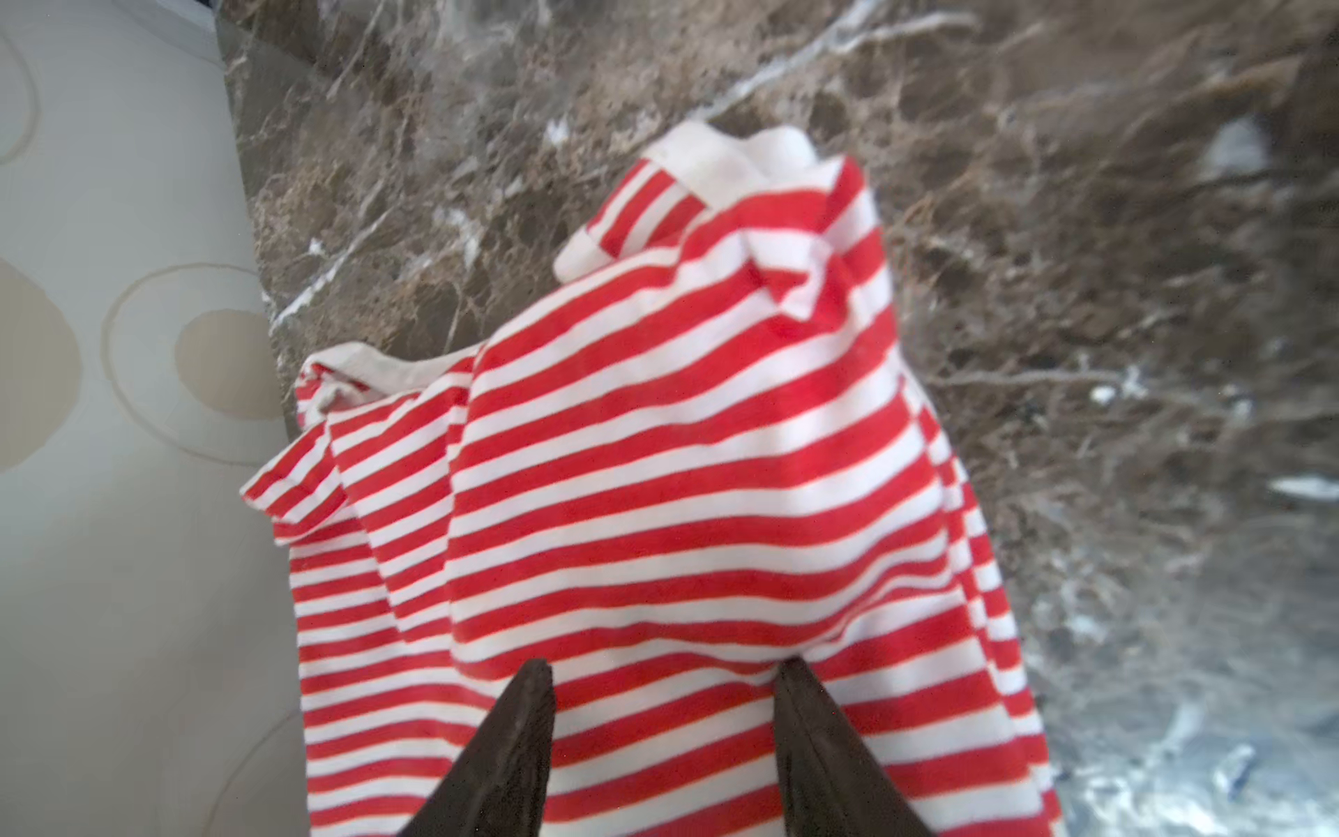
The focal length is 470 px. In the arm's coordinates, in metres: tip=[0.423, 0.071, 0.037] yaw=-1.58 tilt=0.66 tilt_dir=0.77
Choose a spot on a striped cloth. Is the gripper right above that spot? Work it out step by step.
Striped cloth: pixel (662, 492)
Where the gripper would land: (675, 674)
Offset right in the image ≈ -0.002 m
Offset up in the image ≈ 0.036 m
Image right, in the arm's axes = (cos(yaw), sin(yaw)) = (cos(-1.58), sin(-1.58)) = (-0.009, -1.000)
Image up, in the arm's axes = (-sin(yaw), cos(yaw)) = (1.000, -0.009)
Move = offset right · image right + offset up · image up = -0.002 · (-0.009, -1.000) + 0.036 · (1.000, -0.009) = (0.036, 0.002) m
New position = tip + move = (0.423, 0.071) + (0.036, 0.002) = (0.459, 0.073) m
Distance to move = √(0.036² + 0.002²) = 0.036 m
Lined up (within 0.02 m)? 0.036 ≥ 0.02, so no
